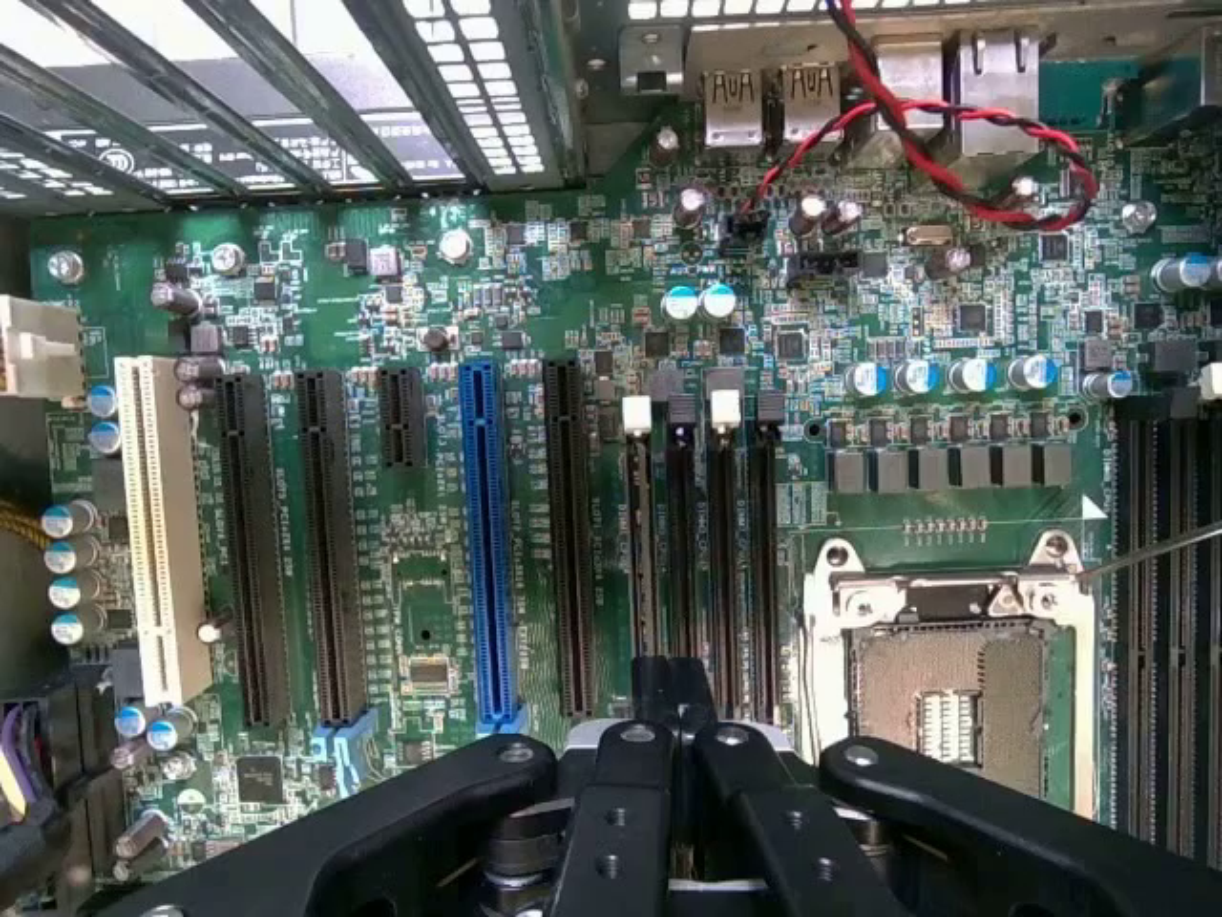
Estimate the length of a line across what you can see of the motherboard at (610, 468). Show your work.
Real span ≈ 28.8 cm
Edges: (54, 494), (1168, 442)
Span in the image = √((1168 − 54)² + (494 − 442)²) = 1115 px
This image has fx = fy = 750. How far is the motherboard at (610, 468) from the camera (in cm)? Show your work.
Distance = focal length × real span ÷ span in the image = 750 × 28.8 ÷ 1115 = 19.4 cm
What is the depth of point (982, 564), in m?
0.19
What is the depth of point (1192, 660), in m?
0.19
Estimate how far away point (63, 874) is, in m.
0.18
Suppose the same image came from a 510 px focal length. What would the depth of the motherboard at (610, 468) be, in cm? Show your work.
Distance = focal length × real span ÷ span in the image = 510 × 28.8 ÷ 1115 = 13.2 cm
